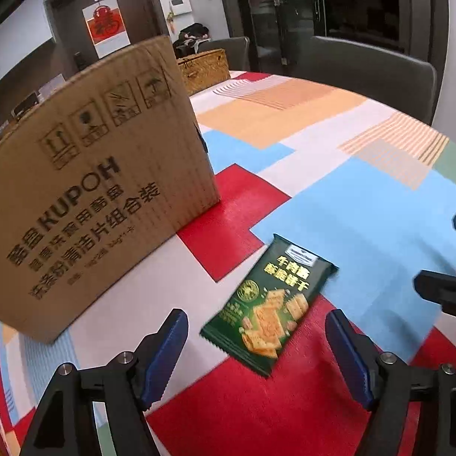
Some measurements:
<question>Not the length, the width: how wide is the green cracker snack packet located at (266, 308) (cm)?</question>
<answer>I'd put it at 4.4 centimetres.</answer>
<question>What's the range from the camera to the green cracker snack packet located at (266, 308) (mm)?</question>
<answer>That's 135 millimetres.</answer>
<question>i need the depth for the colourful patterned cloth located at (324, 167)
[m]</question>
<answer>The colourful patterned cloth located at (324, 167) sits about 0.213 metres away.</answer>
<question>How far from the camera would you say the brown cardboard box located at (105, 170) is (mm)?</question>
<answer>It's about 109 millimetres away.</answer>
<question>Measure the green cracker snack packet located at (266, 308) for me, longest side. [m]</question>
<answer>I'd guess 0.082 metres.</answer>
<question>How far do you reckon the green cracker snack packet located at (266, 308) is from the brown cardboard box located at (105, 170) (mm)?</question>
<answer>130 millimetres or so.</answer>
